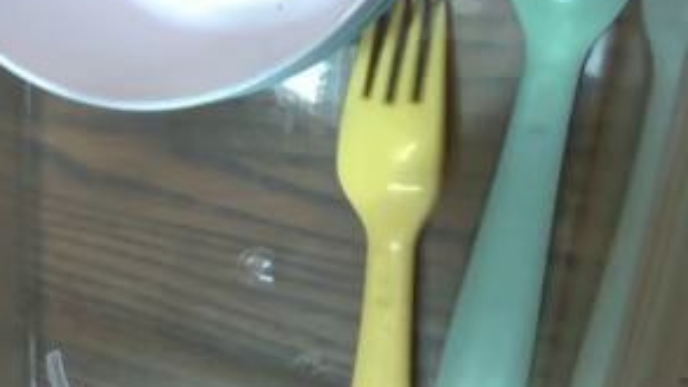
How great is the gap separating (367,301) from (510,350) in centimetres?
3.7

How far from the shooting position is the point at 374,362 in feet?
0.649

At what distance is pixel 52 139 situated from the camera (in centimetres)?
22.9

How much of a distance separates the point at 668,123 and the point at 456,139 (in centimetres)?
4.7

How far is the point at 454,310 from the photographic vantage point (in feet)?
0.647

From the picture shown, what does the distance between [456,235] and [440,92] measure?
3.9 cm

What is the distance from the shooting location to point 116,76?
0.146 meters

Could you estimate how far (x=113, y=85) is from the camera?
142mm

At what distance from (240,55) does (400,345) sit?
8.8cm

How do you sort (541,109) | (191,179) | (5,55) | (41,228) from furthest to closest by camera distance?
(41,228), (191,179), (541,109), (5,55)

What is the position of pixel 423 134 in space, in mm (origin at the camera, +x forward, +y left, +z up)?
(177, -18, 14)

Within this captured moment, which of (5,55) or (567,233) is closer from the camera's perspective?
(5,55)

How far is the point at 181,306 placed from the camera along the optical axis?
0.228m

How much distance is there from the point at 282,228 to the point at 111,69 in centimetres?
7.7

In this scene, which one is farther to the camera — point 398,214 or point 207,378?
point 207,378

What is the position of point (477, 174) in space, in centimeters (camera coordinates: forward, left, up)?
(18.9, -3.3, 0.5)

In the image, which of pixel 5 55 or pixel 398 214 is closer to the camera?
pixel 5 55

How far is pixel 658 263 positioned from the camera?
0.591 feet

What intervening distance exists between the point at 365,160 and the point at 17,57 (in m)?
0.080

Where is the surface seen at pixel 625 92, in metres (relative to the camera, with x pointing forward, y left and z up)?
(0.174, -0.063, 0.023)

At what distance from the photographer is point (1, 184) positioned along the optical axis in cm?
24.0

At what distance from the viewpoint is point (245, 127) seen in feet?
0.677

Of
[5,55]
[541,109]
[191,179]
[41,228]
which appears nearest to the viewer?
[5,55]
